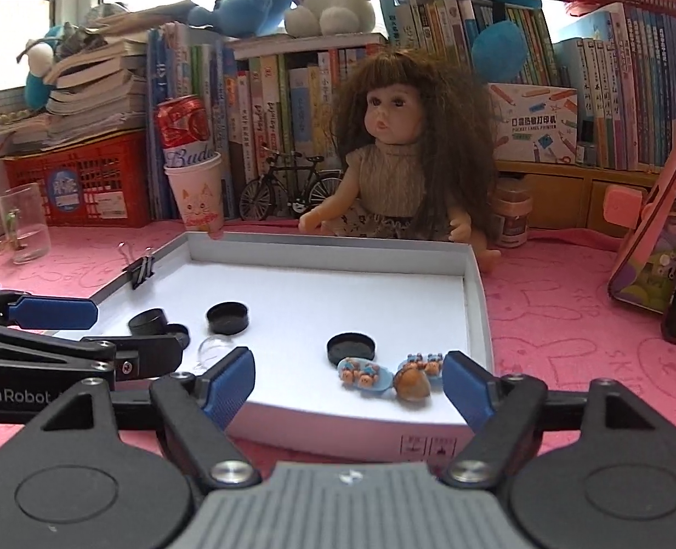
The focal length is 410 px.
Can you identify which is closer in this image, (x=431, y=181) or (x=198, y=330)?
(x=198, y=330)

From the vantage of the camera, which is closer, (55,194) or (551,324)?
(551,324)

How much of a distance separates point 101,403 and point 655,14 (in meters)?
0.674

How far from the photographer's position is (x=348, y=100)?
1.400 ft

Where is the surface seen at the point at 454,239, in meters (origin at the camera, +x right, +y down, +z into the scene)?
(0.110, -0.033, 0.376)

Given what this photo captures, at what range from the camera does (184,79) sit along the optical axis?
1.687 feet

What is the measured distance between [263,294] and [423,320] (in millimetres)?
146

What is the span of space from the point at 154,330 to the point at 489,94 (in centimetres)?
42.8

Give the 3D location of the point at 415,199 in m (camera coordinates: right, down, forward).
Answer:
(0.083, -0.080, 0.429)

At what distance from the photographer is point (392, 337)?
30.2cm

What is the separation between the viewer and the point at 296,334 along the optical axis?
311 millimetres

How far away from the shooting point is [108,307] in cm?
31.8

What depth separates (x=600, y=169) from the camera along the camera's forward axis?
1.432 ft

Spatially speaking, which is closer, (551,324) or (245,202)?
(551,324)

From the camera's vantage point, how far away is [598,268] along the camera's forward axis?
1.269 ft

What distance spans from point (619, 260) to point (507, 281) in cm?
11.6

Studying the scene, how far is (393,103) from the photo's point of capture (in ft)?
1.277

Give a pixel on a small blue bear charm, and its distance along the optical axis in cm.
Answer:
[363,374], 24.9 cm
